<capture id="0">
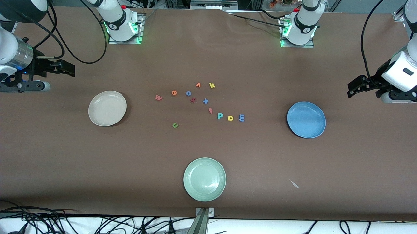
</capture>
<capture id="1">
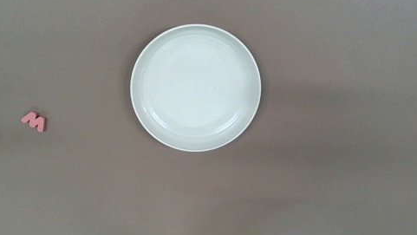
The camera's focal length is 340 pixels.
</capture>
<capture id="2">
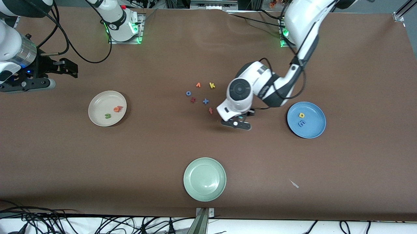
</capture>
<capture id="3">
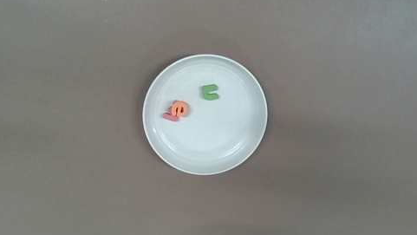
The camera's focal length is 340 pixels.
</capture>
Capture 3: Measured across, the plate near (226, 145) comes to 20 centimetres.
